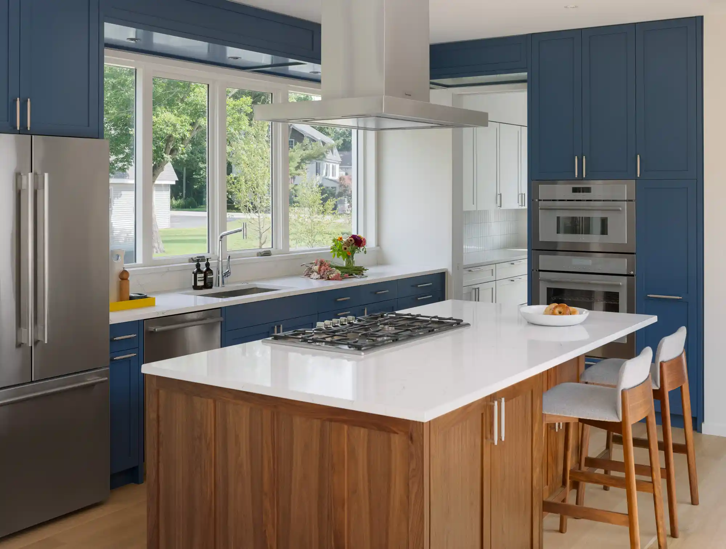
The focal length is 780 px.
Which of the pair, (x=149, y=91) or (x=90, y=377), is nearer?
(x=90, y=377)

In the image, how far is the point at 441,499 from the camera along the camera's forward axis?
2.46m

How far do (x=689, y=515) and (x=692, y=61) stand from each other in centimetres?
298

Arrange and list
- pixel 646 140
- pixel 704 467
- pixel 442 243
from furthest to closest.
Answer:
pixel 442 243 → pixel 646 140 → pixel 704 467

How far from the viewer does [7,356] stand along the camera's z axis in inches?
135

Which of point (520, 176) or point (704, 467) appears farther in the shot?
point (520, 176)

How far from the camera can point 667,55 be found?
5.27 meters

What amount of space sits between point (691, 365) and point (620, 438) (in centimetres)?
146

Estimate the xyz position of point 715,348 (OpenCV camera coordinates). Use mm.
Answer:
(2362, 497, 5230)

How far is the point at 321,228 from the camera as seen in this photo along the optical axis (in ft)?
21.5

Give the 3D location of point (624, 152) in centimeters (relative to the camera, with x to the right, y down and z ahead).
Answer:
(183, -86, 546)

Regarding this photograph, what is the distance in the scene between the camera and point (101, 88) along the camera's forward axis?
12.9 feet

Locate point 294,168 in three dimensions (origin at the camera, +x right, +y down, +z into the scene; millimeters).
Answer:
(-545, -846, 6246)

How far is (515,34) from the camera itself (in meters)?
5.78

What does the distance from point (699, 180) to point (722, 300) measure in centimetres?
81

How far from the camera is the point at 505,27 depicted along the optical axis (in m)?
5.55

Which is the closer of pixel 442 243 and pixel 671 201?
pixel 671 201

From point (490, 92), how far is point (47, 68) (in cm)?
377

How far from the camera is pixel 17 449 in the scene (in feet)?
11.5

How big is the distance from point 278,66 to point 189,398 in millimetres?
3443

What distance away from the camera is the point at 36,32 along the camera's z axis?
359 cm

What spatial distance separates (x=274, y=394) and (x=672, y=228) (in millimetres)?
3744

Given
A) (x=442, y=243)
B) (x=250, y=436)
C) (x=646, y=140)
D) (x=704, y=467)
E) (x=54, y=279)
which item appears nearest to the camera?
(x=250, y=436)
